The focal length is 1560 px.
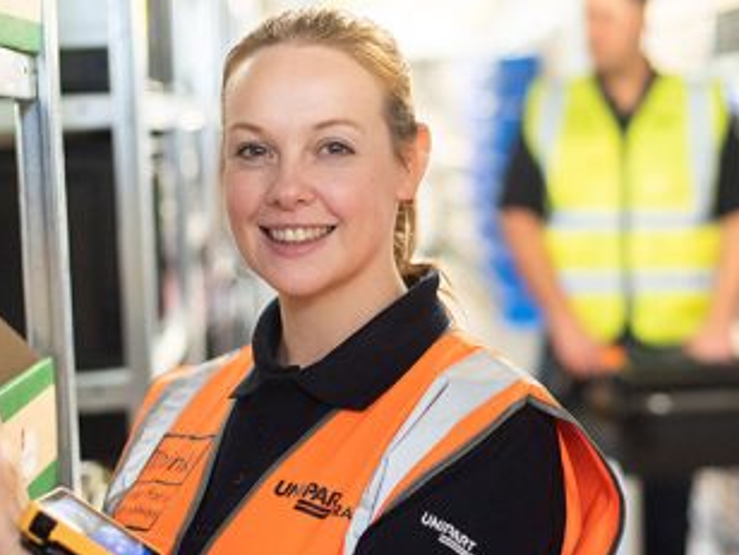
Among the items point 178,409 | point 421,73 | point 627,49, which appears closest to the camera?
point 178,409

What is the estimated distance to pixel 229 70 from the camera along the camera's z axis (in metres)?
2.09

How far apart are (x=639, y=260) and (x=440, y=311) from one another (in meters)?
2.95

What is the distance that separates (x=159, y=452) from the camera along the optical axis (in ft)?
6.74

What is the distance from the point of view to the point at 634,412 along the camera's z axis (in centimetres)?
416

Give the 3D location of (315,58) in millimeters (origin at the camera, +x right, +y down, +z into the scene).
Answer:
(-67, -272, 1948)

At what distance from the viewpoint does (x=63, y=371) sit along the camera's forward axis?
205cm

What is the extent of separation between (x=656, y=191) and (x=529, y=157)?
413mm

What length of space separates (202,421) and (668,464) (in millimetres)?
2370

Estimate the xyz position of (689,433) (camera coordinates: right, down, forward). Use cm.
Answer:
(86, 42, 416)

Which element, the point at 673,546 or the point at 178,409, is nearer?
the point at 178,409

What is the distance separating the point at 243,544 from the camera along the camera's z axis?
180 centimetres

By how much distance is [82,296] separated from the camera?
327 centimetres

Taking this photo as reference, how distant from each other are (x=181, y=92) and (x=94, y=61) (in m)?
1.14

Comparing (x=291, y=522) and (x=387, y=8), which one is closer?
(x=291, y=522)

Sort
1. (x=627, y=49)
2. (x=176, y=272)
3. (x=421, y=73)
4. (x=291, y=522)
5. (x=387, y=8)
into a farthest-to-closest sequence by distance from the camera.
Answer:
1. (x=421, y=73)
2. (x=387, y=8)
3. (x=627, y=49)
4. (x=176, y=272)
5. (x=291, y=522)

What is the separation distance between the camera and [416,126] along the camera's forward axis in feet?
6.85

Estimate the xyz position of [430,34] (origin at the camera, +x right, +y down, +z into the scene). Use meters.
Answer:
(0.49, -1.95, 12.59)

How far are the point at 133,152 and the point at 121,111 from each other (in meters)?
0.09

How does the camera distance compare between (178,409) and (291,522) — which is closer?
(291,522)

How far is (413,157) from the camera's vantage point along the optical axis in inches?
82.6

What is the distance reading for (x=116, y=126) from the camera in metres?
2.93

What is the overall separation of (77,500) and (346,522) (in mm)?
299
